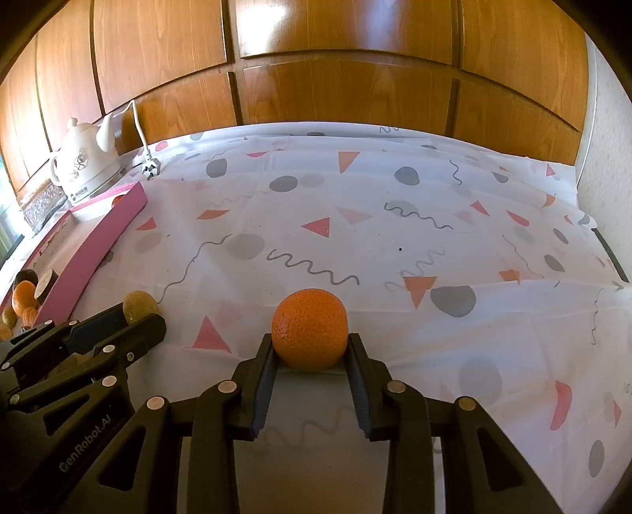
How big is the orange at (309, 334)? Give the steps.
Physical size ≈ 3.7 cm
Opposite edges: (309, 371), (311, 288)
Size in the image = √((311 − 309)² + (371 − 288)²) = 83 px
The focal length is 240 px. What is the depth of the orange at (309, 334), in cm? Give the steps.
Depth = focal length × physical size / size in the image = 240 × 3.7 / 83 = 10.7 cm
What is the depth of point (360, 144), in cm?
31.8
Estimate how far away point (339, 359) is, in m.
0.106
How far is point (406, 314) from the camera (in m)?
0.134
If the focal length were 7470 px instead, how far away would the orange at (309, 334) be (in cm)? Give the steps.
Depth = focal length × physical size / size in the image = 7470 × 3.7 / 83 = 333.0 cm
